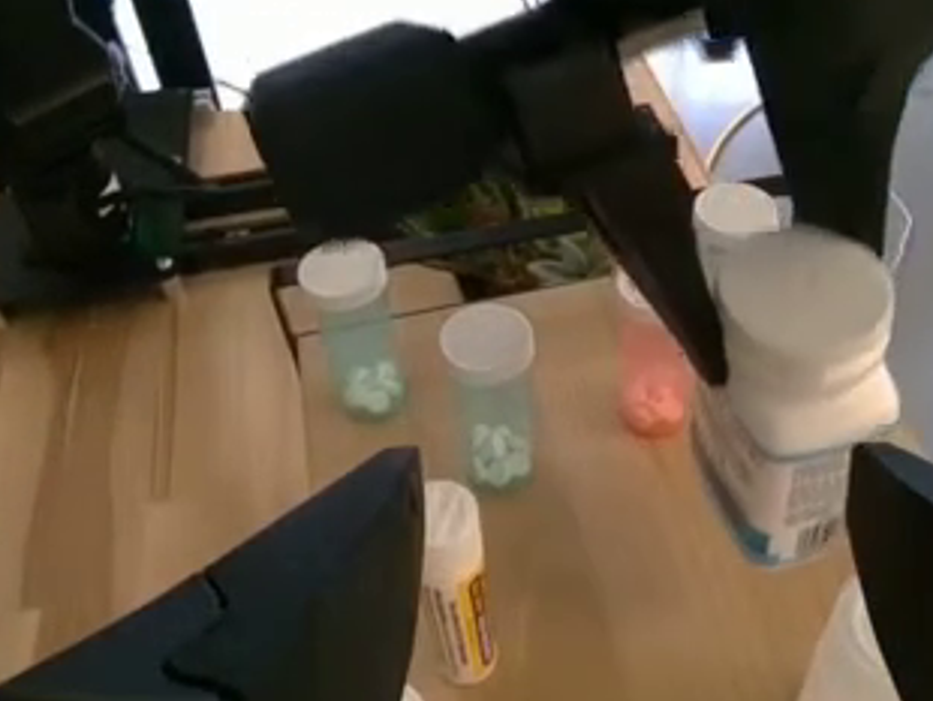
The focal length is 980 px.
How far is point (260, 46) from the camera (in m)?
2.427
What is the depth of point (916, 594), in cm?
9.0
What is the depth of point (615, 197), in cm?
21.2
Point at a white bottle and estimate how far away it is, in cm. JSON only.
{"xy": [811, 401], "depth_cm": 21.3}
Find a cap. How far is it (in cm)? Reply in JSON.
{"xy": [341, 269], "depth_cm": 30.0}
